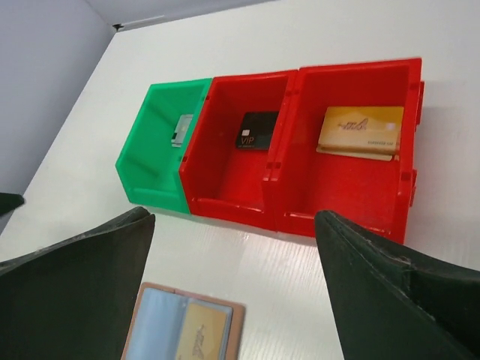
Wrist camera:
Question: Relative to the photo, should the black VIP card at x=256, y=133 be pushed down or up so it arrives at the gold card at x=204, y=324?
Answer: Down.

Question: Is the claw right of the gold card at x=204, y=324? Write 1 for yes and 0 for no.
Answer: 1

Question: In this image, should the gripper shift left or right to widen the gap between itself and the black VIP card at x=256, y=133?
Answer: Left.

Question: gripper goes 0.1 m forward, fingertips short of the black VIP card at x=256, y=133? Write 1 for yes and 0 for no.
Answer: 1

